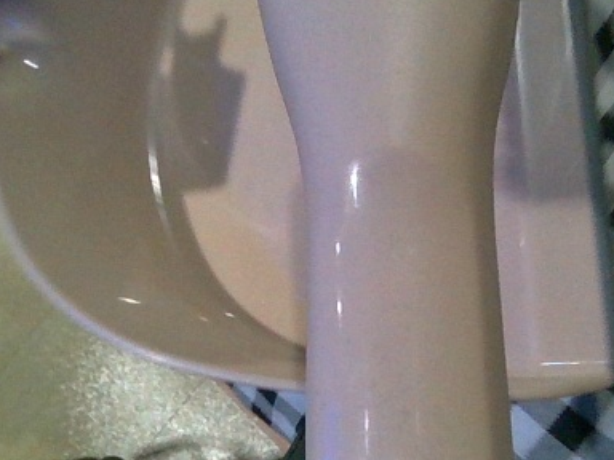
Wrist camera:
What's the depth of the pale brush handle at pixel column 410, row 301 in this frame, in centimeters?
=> About 7.1 cm from the camera.
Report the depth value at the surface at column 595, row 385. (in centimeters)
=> Close to 14.9 cm.
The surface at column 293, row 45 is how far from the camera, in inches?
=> Roughly 3.5 in.
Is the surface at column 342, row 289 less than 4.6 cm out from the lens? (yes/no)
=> no
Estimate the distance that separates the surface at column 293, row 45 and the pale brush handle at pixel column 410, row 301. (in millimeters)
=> ~39 mm
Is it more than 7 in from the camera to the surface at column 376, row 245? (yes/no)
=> no
